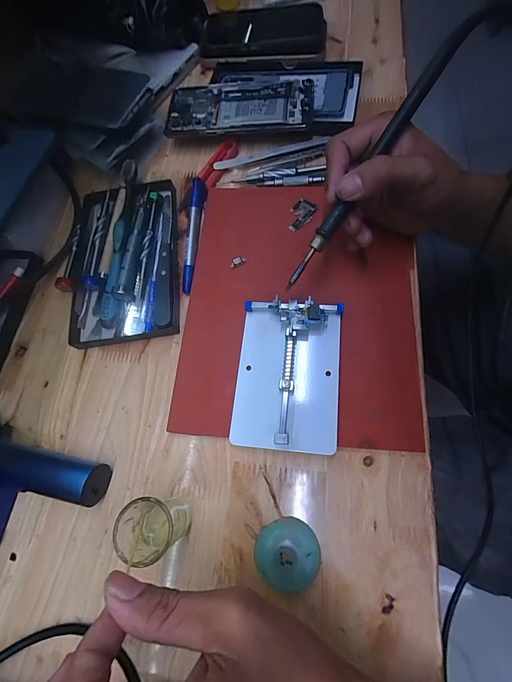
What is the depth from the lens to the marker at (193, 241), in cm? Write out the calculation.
Edges: (198, 177), (189, 295)
Physical size parallel to the image plane ≈ 11.6 cm
Size in pixels = √((198 - 189)² + (295 - 177)²) = 118 px
Focal length ≈ 320 px
Depth = focal length × physical size / size in pixels = 320 × 11.6 / 118 = 31.5 cm
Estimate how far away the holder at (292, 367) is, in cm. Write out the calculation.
Edges: (278, 297), (278, 451)
Physical size parallel to the image plane ≈ 12.1 cm
Size in pixels = 451 - 297 = 154 px
Depth = focal length × physical size / size in pixels = 320 × 12.1 / 154 = 25.1 cm
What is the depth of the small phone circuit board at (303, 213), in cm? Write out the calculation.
Edges: (308, 200), (291, 231)
Physical size parallel to the image plane ≈ 3.5 cm
Size in pixels = √((308 - 291)² + (231 - 200)²) = 35 px
Depth = focal length × physical size / size in pixels = 320 × 3.5 / 35 = 32.0 cm
